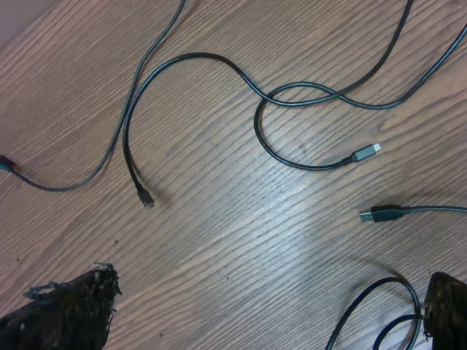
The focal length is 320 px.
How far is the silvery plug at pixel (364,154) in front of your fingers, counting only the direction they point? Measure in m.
0.230

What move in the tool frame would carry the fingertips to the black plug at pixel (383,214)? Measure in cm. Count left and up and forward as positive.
[-10.8, -9.5, 19.6]

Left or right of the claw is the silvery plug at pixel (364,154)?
right

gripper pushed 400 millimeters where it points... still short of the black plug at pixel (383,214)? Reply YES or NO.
NO

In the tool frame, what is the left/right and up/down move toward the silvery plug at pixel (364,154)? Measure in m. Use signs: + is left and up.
[-0.091, -0.045]

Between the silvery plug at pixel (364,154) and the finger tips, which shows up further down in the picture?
the finger tips

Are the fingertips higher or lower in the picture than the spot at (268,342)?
higher

